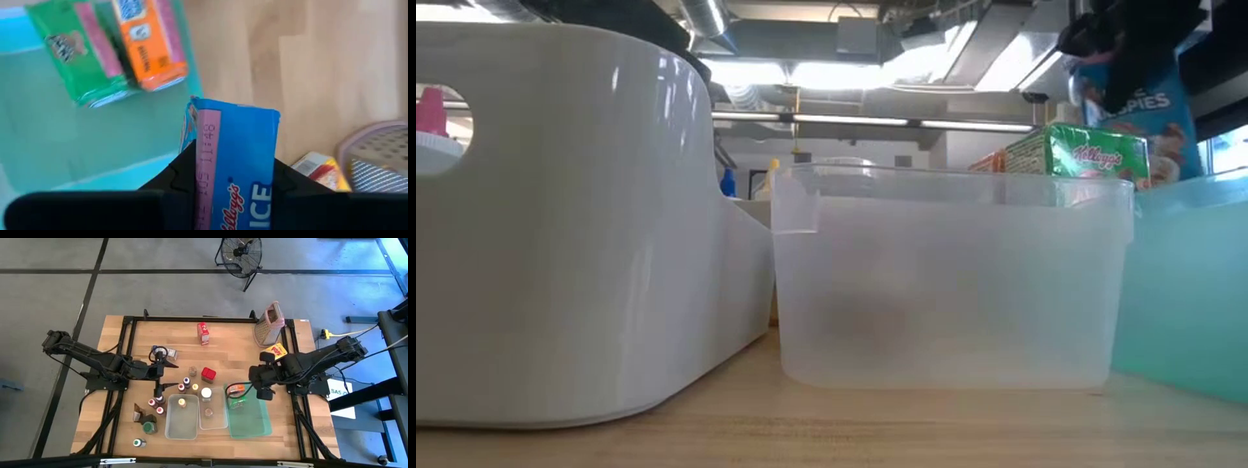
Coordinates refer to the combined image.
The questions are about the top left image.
<question>Between point <241, 161> and the orange carton at <150, 41>, what's closest to the camera?</question>
<answer>point <241, 161></answer>
<question>Compare the green carton at <77, 52> with the blue cereal carton at <237, 150>: which one is closer to the camera?</question>
<answer>blue cereal carton</answer>
<question>Does point <357, 88> fall at a range of less than 20 cm from the camera? Answer yes or no.</question>
<answer>no</answer>
<question>Let me know the depth of point <291, 199>. (Unit: cm) Just the number.</question>
<answer>5.5</answer>
<question>I want the one farther from the camera, point <181, 210> or point <14, 67>.</question>
<answer>point <14, 67></answer>
